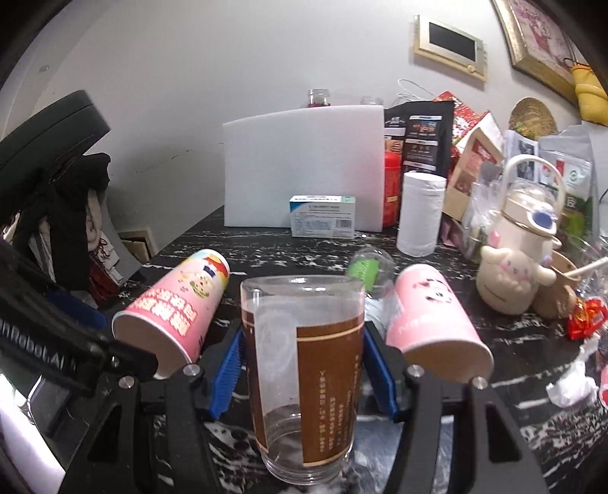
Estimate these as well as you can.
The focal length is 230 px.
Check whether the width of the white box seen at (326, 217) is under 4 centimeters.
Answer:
no
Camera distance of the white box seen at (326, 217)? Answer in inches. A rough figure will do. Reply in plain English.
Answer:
The white box seen at (326, 217) is at a depth of 16 inches.
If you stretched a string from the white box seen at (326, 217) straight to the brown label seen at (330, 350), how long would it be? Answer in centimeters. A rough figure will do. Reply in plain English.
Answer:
The Euclidean distance from the white box seen at (326, 217) to the brown label seen at (330, 350) measures 35 centimeters.
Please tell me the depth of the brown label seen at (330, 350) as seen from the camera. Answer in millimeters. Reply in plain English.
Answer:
From the lens, the brown label seen at (330, 350) is about 89 millimeters away.
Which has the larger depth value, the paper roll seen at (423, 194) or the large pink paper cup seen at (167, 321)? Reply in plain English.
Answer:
Checking the paper roll seen at (423, 194) against the large pink paper cup seen at (167, 321), the farther from the camera turns out to be the paper roll.
